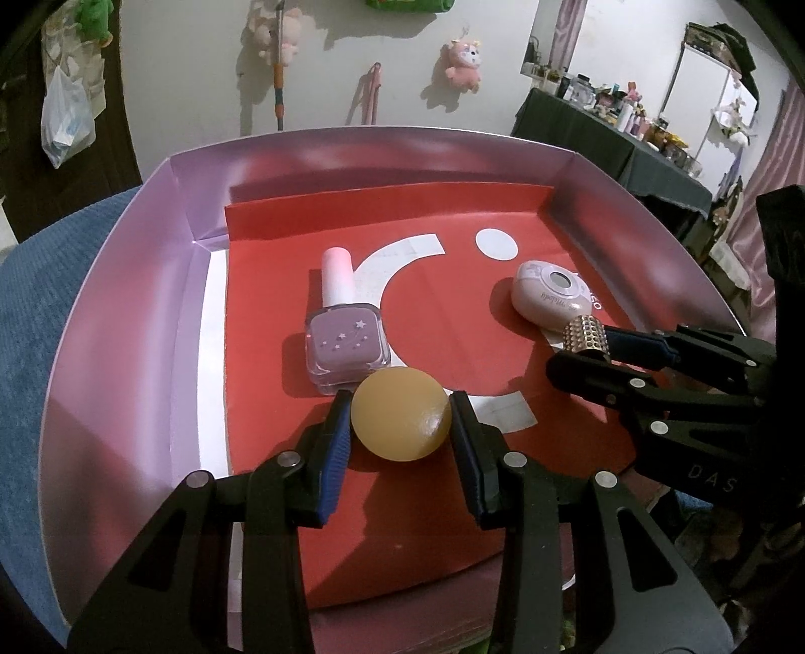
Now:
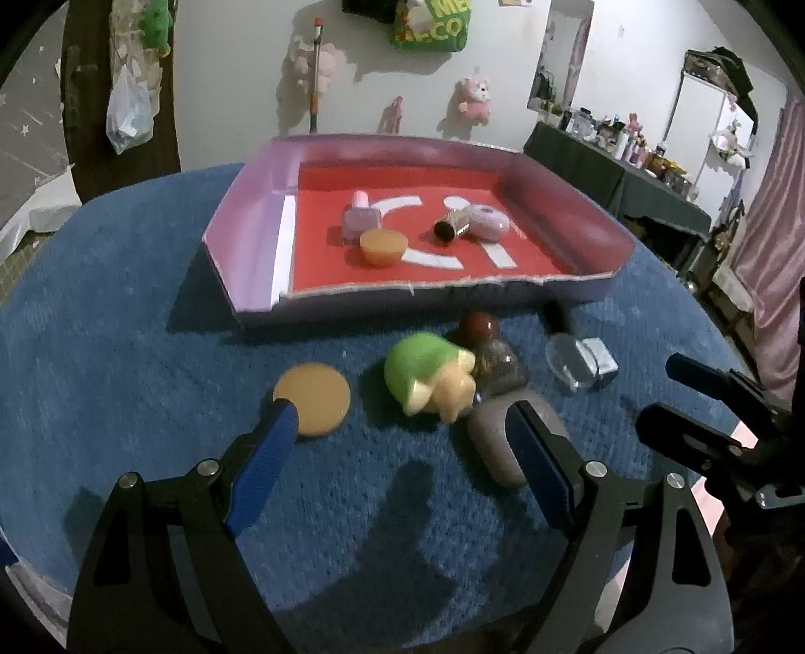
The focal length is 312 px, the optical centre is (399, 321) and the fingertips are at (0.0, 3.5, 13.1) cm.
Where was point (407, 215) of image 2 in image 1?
[423, 278]
